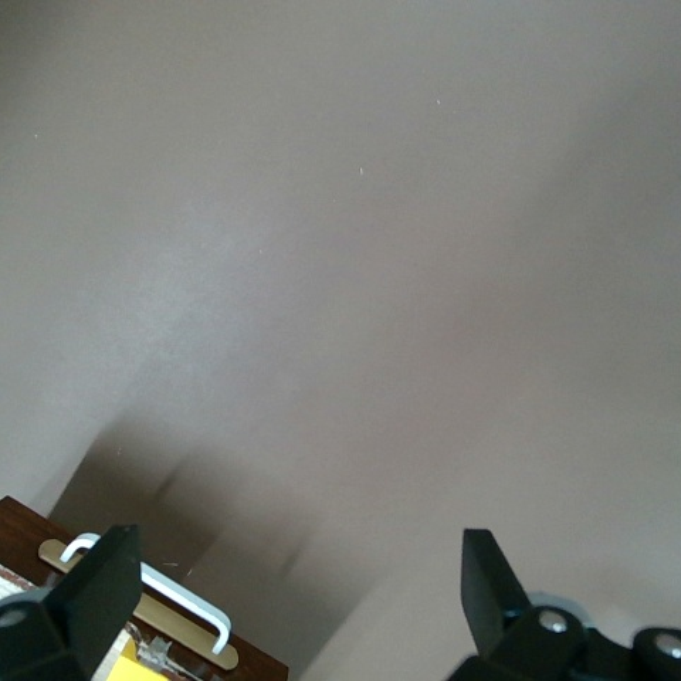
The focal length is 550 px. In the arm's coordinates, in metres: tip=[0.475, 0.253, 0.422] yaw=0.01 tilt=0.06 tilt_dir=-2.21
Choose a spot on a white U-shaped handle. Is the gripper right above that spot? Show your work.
White U-shaped handle: at (155, 580)
Going straight down, the gripper lands at: (343, 332)
Offset right in the image ≈ -0.168 m
Offset up in the image ≈ -0.207 m
Image right, in the arm's axes = (cos(yaw), sin(yaw)) = (cos(0.01), sin(0.01)) = (1.000, 0.010)
Image up, in the arm's axes = (-sin(yaw), cos(yaw)) = (-0.010, 1.000)
Move = offset right · image right + offset up · image up = -0.168 · (1.000, 0.010) + (-0.207) · (-0.010, 1.000) = (-0.166, -0.209) m
New position = tip + move = (0.475, 0.253) + (-0.166, -0.209) = (0.309, 0.044) m
Distance to move = √((-0.166)² + (-0.209)²) = 0.267 m
Lined up (within 0.02 m)? 0.267 ≥ 0.02, so no
